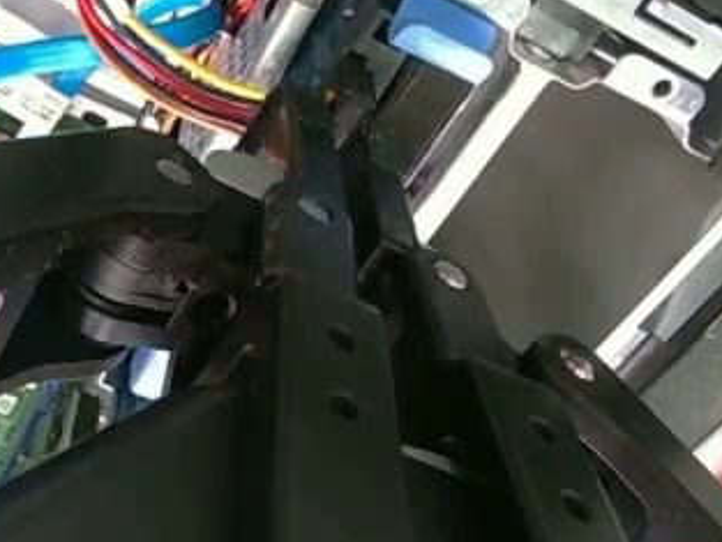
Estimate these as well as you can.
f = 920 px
the carrier span across:
0.4 inches
the carrier measured length:
0.7 inches
camera-to-carrier distance:
5.5 inches
